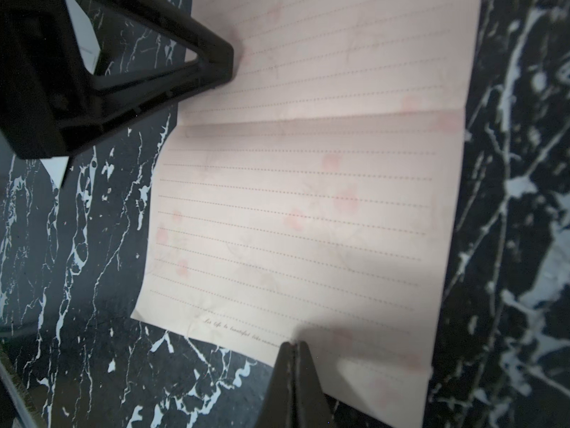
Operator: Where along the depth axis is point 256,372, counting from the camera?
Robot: 10.8 cm.
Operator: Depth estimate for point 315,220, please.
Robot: 9.9 cm.
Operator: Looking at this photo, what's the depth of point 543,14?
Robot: 6.9 cm.
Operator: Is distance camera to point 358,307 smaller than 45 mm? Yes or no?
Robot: No.
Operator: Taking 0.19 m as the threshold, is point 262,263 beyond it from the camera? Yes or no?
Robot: No.
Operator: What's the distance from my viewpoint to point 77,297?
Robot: 18.5 cm.
